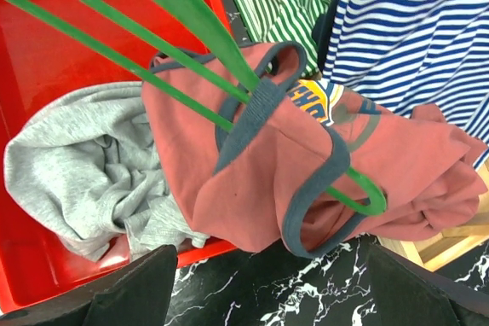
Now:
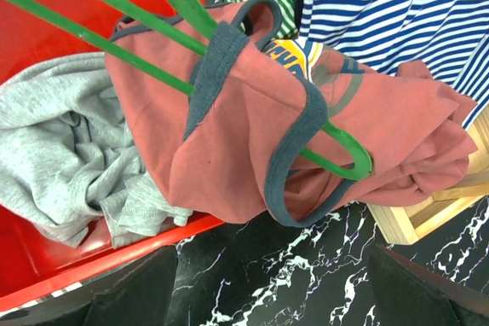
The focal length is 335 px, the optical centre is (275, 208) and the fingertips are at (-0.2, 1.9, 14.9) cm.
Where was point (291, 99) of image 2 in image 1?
[319, 148]
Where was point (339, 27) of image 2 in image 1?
[360, 72]
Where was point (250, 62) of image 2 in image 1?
[285, 114]
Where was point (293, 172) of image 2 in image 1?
[310, 207]
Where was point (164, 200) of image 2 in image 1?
[185, 223]
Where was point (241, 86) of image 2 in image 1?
[275, 133]
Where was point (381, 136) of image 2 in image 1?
[395, 173]
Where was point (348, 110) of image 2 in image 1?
[364, 148]
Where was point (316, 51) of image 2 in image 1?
[337, 92]
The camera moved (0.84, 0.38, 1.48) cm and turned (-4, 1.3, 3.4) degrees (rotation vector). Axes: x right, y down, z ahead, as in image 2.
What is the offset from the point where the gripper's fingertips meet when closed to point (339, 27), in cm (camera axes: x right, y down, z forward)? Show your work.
Match in image 1: (360, 72)
Lens distortion: small
Corrected for the turn = (360, 72) rotated by (4, -1.3, -3.4) degrees = (345, 40)
Parallax in y = 40 − 27 = 13 px
Pixels from centre = 40 − 208 = -168 px
Depth = (focal length × move down − pixels from centre × move ahead) ÷ parallax = (335 × 0.38 − (-168) × 1.48) ÷ 13 = (127.3 − (-248.64)) ÷ 13 = 375.94 ÷ 13 = 28.9 cm
Right of the camera ≈ 5.6 cm
Down from the camera ≈ -15.8 cm
Offset = (right, down, depth) − fingertips = (5.6, -15.8, 28.9) − (-0.2, 1.9, 14.9) = (5.8, -17.7, 14.0) cm
If I closed now, would that point be between the fingertips? no
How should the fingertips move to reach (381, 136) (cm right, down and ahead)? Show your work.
Match in image 1: (395, 173)
Lens distortion: small
Corrected for the turn = (395, 173) rotated by (4, -1.3, -3.4) degrees = (385, 143)
Parallax in y = 143 − 136 = 7 px, too small to triangulate
Estimated depth ≈ 32.0 cm
Right of the camera = (x − centre x) × depth ÷ focal length = (381 − 275) × 32.0 ÷ 335 = 10.1 cm
Down from the camera = (y − centre y) × depth ÷ focal length = (136 − 208) × 32.0 ÷ 335 = -6.9 cm
Offset = (right, down, depth) − fingertips = (10.1, -6.9, 32.0) − (-0.2, 1.9, 14.9) = (10.3, -8.8, 17.1) cm
If I closed now, would that point be between the fingertips? no
